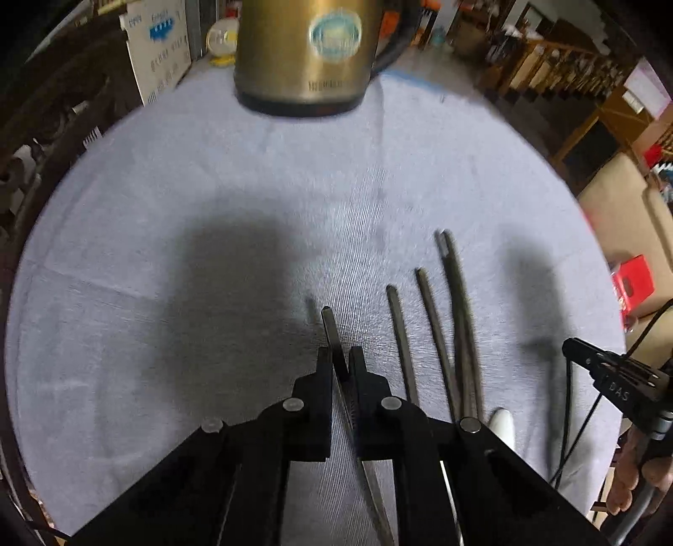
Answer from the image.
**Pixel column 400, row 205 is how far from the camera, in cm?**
Estimated at 21.3 centimeters.

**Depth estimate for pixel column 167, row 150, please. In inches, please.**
I'd say 7.8 inches.

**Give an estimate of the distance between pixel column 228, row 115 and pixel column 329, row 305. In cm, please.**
Roughly 24.5 centimeters in a straight line.

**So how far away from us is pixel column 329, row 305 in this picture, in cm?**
Estimated at 17.2 centimeters.

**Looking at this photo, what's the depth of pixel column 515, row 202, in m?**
Maybe 0.257 meters.

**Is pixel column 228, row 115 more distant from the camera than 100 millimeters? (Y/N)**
Y.

